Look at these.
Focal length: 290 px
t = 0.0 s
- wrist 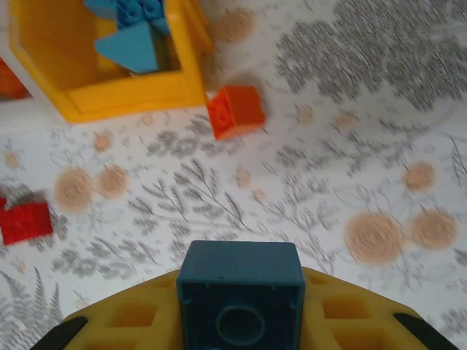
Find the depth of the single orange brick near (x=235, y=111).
Somewhere near 204 millimeters.

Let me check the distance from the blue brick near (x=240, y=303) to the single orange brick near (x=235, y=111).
approx 158 millimeters

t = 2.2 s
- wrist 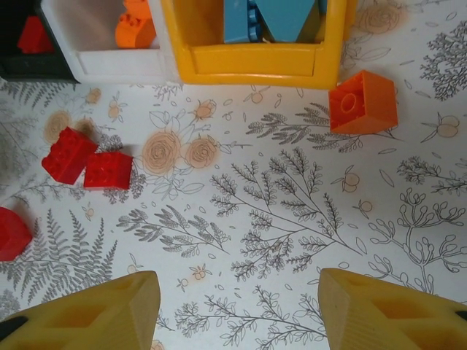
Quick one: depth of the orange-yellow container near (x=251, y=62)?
I'd estimate 197 millimeters.

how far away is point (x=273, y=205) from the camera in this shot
Its depth is about 210 millimeters.

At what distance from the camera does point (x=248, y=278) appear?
Its depth is about 205 millimeters.

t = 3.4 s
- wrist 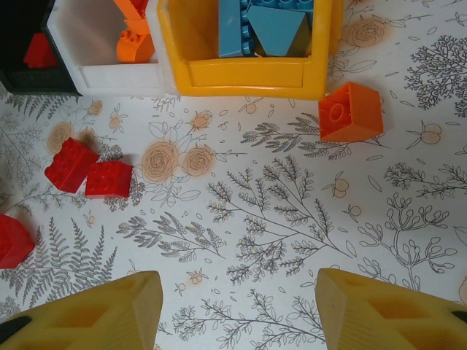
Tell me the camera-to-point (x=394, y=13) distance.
I'd say 222 millimeters.

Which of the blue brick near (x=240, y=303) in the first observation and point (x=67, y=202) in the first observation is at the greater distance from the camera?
The more distant is point (x=67, y=202) in the first observation.

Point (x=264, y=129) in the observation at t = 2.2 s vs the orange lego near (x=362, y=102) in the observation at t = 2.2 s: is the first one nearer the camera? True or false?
False

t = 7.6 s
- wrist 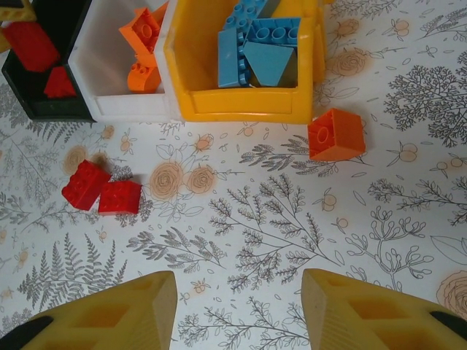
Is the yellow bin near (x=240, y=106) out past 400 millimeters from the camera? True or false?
False

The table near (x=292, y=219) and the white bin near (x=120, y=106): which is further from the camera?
The white bin is more distant.

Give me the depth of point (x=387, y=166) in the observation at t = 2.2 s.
189 millimeters.

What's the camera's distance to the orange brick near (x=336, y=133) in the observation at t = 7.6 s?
It's roughly 207 millimeters from the lens.

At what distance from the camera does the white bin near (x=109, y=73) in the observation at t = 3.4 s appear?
Roughly 258 millimeters from the viewpoint.

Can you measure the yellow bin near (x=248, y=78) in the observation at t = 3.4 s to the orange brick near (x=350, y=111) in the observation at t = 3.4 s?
Looks like 76 millimeters.

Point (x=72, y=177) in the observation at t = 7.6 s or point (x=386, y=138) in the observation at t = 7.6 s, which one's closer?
Point (x=386, y=138) in the observation at t = 7.6 s is the nearer one.

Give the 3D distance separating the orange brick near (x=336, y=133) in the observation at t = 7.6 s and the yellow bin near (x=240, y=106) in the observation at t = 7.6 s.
Roughly 80 millimeters.

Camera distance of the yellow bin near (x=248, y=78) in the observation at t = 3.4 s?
Around 210 millimeters.

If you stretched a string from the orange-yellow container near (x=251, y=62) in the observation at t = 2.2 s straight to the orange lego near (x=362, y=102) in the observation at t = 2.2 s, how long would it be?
It's about 78 millimeters.

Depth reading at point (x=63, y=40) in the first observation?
The depth is 218 millimeters.

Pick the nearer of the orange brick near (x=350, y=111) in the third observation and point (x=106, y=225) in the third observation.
That's the orange brick near (x=350, y=111) in the third observation.

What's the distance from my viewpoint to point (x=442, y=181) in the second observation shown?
That's 176 millimeters.

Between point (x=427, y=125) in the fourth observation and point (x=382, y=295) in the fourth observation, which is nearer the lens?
That's point (x=382, y=295) in the fourth observation.

